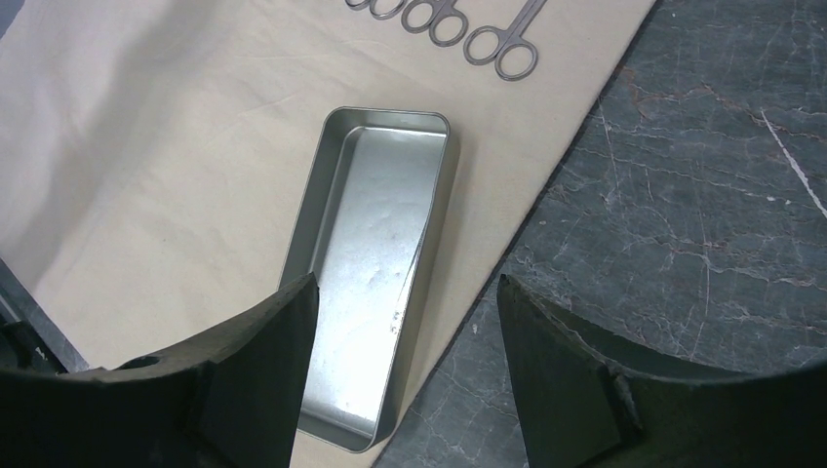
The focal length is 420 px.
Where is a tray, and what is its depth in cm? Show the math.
Location: (377, 192)
Endpoints: (319, 437), (394, 110)
Span in pixels = sqrt((394 - 319)^2 + (437 - 110)^2) = 335 px
Real span: about 21.3 cm
Distance = focal length * real span / span in pixels = 420 * 21.3 / 335 = 26.7 cm
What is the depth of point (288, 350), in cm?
11.1
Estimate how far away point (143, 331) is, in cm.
32.8
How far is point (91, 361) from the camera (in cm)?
34.0
